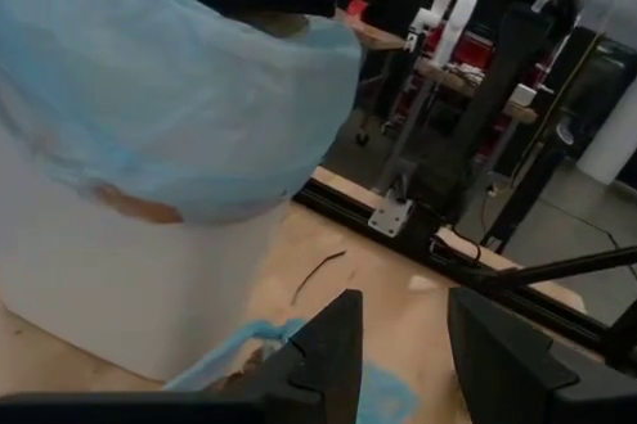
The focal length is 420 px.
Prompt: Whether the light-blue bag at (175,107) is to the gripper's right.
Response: No

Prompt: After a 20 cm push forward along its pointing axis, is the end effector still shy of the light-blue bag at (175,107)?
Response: No

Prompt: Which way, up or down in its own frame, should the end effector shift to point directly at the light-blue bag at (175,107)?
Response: Up

